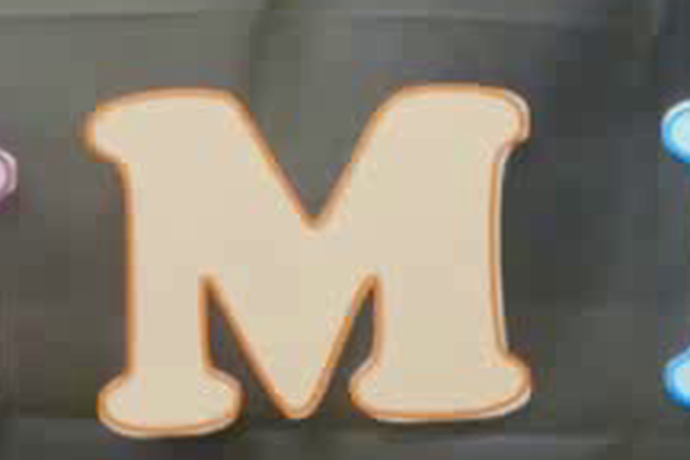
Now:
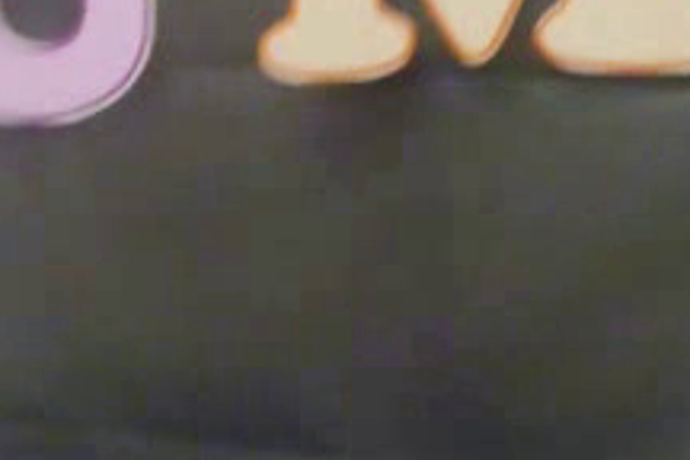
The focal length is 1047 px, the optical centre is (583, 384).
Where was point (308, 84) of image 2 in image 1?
[145, 438]
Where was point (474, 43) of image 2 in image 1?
[295, 399]
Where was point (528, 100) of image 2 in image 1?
[346, 448]
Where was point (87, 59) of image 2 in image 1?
out of view
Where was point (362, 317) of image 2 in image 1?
out of view
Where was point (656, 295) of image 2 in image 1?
out of view
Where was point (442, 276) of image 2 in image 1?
out of view
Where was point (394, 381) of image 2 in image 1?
out of view
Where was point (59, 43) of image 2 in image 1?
out of view
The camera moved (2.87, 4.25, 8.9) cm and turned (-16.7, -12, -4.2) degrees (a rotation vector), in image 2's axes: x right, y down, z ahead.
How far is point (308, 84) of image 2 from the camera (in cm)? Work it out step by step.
Same point in image 1: (145, 438)
Lens distortion: too large to triangulate
Depth ≈ 76.0 cm
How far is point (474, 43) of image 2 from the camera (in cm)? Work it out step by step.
Same point in image 1: (295, 399)
Lens distortion: too large to triangulate
Depth ≈ 74.1 cm
